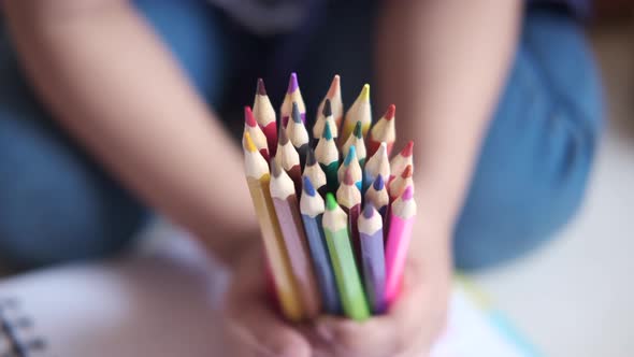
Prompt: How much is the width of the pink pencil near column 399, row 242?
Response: 0.7 cm

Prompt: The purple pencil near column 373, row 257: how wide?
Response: 0.7 cm

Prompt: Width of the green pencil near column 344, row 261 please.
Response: 0.7 cm

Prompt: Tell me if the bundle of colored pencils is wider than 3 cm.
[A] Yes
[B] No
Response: A

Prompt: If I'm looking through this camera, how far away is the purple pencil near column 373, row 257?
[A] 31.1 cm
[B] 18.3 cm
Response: A

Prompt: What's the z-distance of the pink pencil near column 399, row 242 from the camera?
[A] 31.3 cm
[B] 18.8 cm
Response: A

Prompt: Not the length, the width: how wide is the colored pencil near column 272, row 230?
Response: 0.6 cm

